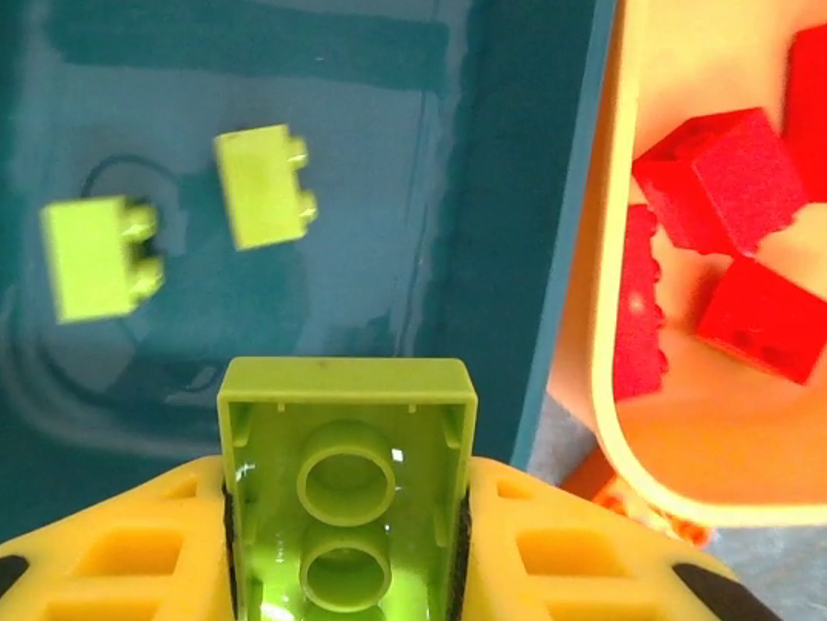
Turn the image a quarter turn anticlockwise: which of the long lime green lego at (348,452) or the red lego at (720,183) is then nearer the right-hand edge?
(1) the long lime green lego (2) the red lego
1
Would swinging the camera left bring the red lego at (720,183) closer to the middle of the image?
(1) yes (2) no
2
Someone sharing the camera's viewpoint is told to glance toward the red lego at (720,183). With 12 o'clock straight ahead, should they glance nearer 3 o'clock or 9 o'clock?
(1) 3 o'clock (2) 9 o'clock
1
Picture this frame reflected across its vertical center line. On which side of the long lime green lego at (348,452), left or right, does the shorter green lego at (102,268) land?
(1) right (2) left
1
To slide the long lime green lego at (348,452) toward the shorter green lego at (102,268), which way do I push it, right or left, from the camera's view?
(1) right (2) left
2
